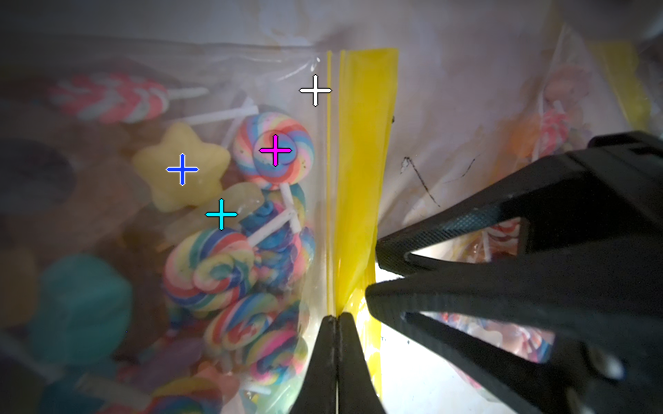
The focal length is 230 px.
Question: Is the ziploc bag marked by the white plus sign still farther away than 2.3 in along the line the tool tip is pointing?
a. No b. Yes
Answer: a.

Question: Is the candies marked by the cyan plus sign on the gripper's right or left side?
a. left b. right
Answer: a.

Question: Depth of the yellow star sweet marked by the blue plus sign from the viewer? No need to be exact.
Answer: 3 in

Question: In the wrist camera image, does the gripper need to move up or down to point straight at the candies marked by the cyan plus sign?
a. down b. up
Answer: b.

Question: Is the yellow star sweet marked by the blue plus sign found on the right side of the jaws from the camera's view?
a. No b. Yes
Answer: a.

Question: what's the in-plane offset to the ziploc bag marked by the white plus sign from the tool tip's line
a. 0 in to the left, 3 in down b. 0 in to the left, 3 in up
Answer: b.

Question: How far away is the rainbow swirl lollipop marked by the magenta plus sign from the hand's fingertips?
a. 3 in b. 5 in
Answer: a.

